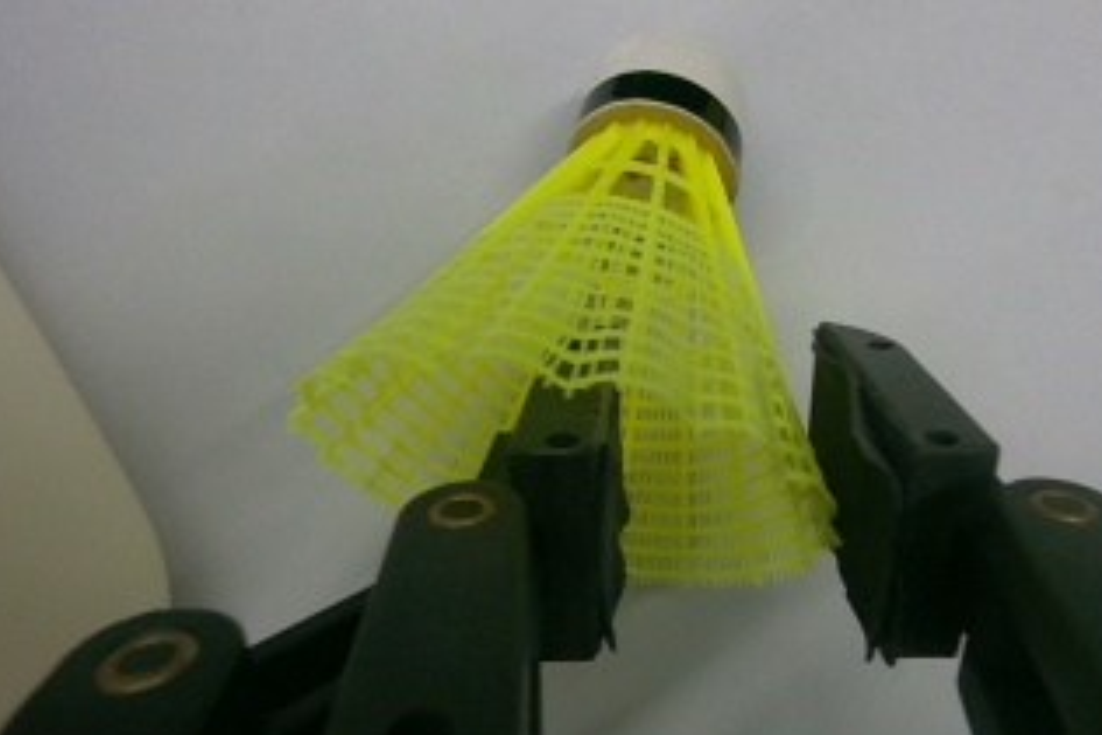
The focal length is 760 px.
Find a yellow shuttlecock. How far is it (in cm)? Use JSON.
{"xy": [596, 292], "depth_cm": 8.9}
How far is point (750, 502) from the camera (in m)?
0.096
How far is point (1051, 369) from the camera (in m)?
0.139
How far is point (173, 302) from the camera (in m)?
0.128
